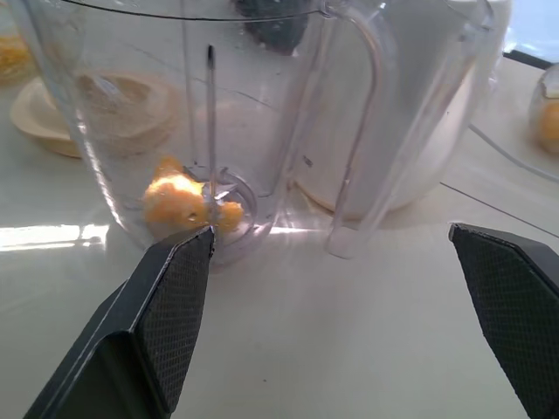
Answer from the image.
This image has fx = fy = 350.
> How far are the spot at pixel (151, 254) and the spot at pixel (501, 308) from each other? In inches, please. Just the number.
3.1
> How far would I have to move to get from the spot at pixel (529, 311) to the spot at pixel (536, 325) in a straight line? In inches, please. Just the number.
0.1
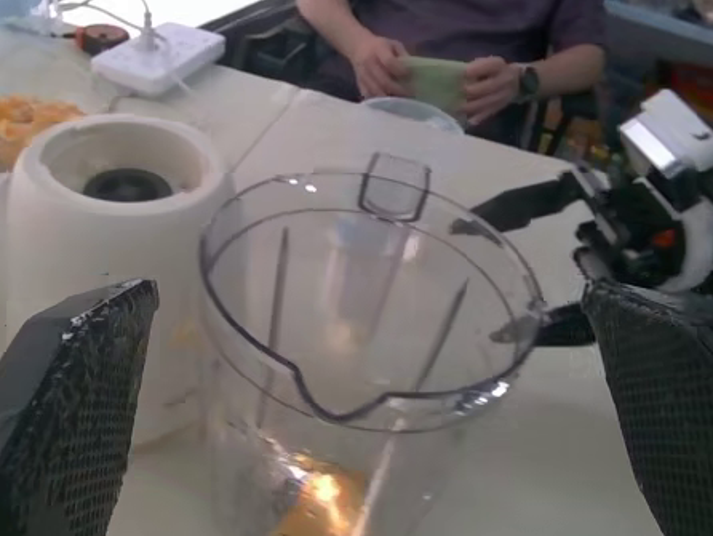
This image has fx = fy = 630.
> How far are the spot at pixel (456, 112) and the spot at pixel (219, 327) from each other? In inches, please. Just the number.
32.6
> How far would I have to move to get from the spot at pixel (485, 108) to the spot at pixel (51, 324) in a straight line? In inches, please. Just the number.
37.5
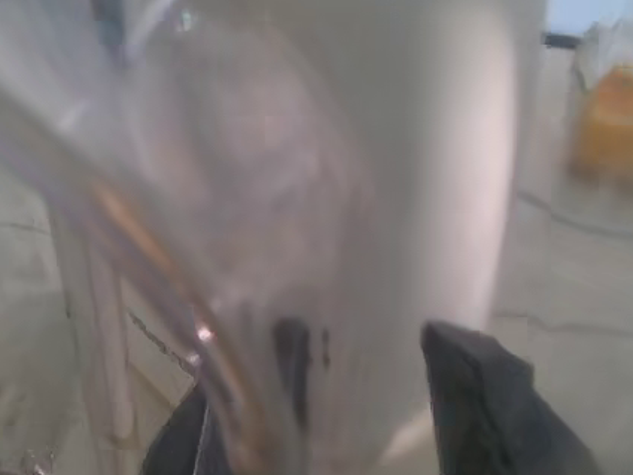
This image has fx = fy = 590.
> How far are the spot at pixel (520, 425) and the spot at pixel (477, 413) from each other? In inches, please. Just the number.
0.2
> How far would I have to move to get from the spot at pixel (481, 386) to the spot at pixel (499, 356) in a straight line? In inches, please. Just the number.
0.4
